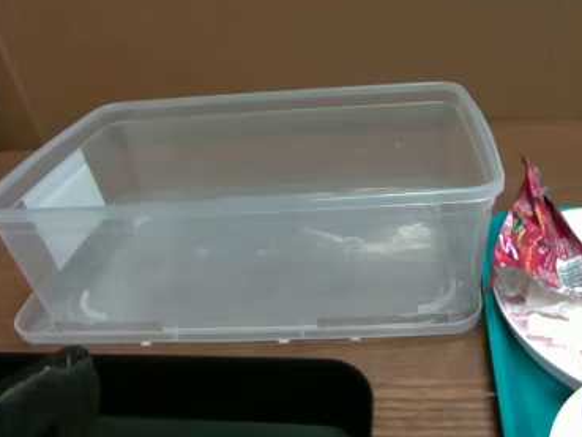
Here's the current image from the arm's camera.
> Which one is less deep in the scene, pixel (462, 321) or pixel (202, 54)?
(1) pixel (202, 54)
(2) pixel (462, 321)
(2)
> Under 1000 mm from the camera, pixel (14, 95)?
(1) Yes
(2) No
(1)
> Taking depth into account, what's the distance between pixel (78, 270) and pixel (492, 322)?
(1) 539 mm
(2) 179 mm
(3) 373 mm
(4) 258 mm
(4)
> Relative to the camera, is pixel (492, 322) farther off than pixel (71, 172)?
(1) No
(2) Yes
(1)
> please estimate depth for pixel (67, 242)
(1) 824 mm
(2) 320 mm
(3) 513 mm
(2)
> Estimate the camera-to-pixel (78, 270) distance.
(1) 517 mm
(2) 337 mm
(2)
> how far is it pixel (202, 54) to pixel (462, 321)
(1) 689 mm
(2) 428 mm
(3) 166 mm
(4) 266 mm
(2)
